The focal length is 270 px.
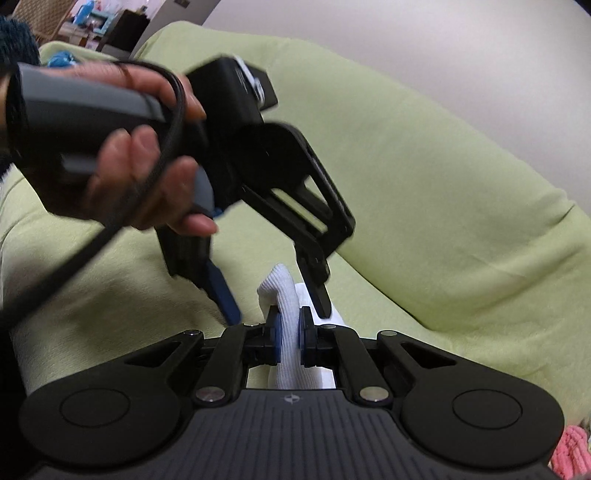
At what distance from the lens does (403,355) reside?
0.072 meters

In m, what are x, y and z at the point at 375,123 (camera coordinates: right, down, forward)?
(0.182, -0.278, 0.542)

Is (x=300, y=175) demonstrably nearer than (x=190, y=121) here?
No

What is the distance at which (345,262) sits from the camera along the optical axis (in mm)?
589

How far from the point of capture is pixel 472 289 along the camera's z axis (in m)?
0.483

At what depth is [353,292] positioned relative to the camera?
47.2cm

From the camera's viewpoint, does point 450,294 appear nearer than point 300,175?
No

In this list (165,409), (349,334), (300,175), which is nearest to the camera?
(165,409)

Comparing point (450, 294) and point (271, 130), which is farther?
point (450, 294)

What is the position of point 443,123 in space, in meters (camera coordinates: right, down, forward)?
(0.329, -0.275, 0.491)

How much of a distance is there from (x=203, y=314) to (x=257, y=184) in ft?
0.388

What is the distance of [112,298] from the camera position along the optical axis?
0.578 ft

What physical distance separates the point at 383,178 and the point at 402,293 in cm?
25.1

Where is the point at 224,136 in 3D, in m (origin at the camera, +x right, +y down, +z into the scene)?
(-0.044, -0.073, 0.164)

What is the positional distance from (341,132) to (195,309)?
51.4 cm

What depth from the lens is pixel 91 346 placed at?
0.136 meters

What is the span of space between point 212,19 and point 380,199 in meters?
1.431

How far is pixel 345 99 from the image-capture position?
568mm

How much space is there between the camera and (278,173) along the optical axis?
172 millimetres

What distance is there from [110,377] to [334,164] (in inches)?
23.56

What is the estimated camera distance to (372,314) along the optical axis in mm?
437

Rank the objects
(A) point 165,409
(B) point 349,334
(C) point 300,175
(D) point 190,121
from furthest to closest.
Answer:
(C) point 300,175
(D) point 190,121
(B) point 349,334
(A) point 165,409

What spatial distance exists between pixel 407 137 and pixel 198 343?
577 millimetres
